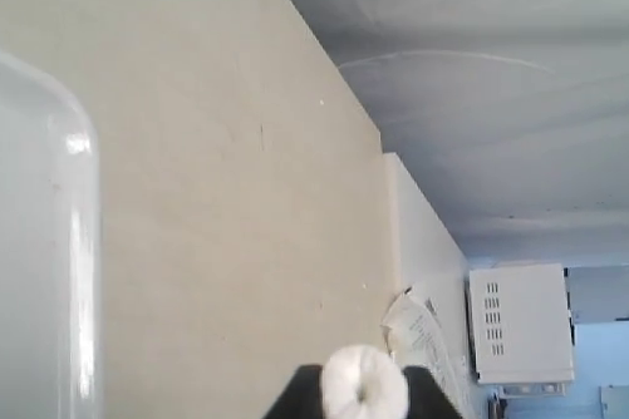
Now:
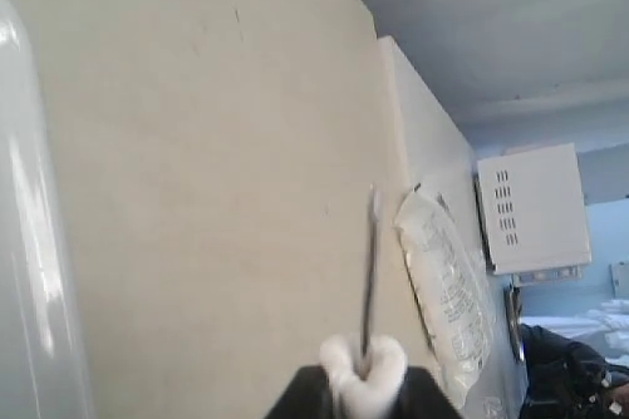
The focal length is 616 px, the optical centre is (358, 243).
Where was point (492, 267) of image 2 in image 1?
[477, 376]
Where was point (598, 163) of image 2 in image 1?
[590, 284]
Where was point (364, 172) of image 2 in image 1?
[359, 272]
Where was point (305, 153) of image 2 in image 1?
[306, 250]
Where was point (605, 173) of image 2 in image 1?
[597, 295]
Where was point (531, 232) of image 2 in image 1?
[517, 345]
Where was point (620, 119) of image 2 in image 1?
[609, 245]
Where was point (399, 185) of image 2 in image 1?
[391, 286]
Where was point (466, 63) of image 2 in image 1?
[464, 180]
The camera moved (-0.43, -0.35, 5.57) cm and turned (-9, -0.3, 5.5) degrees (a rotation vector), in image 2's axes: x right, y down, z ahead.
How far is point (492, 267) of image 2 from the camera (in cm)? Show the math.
In image 1: (477, 376)
Lens distortion: small
Corrected for the turn = (477, 376) rotated by (9, 0.3, -5.5) degrees = (485, 266)
Shift in x = 485 − 492 = -7 px, too small to triangulate
Depth by eye ≈ 154.6 cm
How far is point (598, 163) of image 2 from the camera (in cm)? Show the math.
In image 1: (590, 284)
Lens distortion: small
Corrected for the turn = (590, 284) rotated by (9, 0.3, -5.5) degrees = (593, 164)
Shift in x = 593 − 598 = -5 px, too small to triangulate
Depth by eye ≈ 380.4 cm
